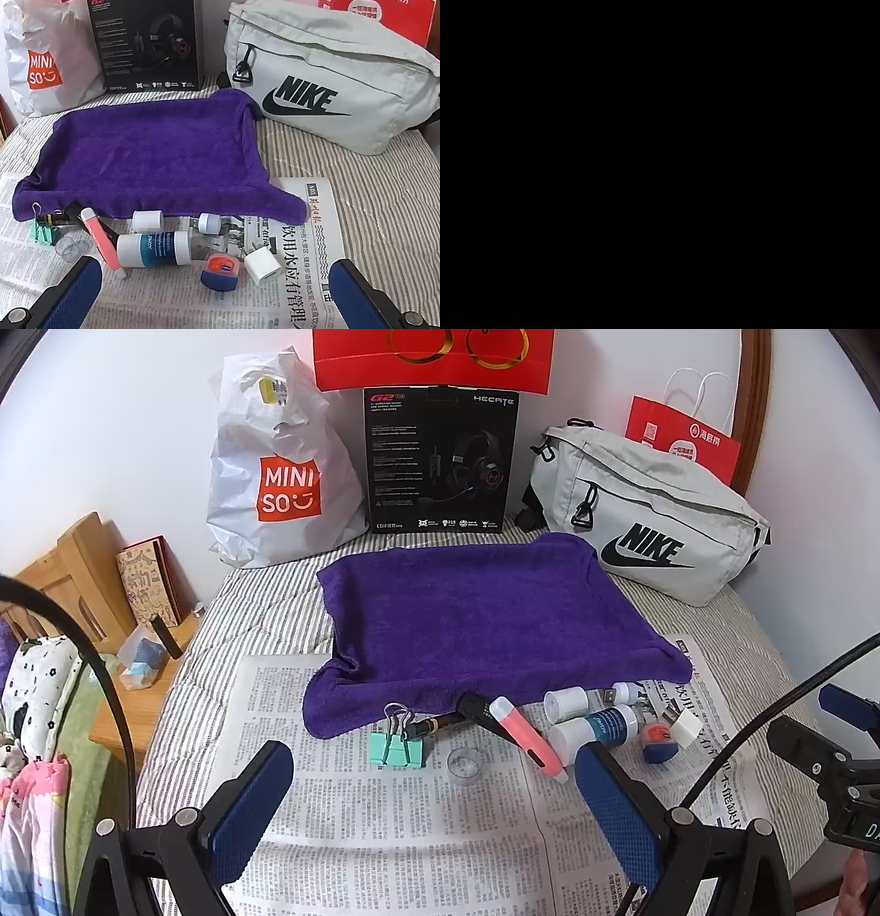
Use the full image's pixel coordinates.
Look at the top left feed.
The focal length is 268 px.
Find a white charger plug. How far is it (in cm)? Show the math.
Pixel: (263, 266)
Edges: (245, 269), (277, 254)
Apparent span = √((277 - 245)² + (269 - 254)²) = 35 px
Real span ≈ 3.5 cm
Depth = focal length × real span / apparent span = 268 × 3.5 / 35 = 26.8 cm
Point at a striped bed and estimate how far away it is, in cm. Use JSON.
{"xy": [406, 200], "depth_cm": 32.2}
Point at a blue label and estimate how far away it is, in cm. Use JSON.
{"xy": [153, 250], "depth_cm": 25.4}
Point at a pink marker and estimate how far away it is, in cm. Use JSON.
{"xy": [102, 239], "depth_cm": 26.7}
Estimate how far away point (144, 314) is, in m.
0.233
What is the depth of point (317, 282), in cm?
25.3
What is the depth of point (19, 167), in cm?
40.1
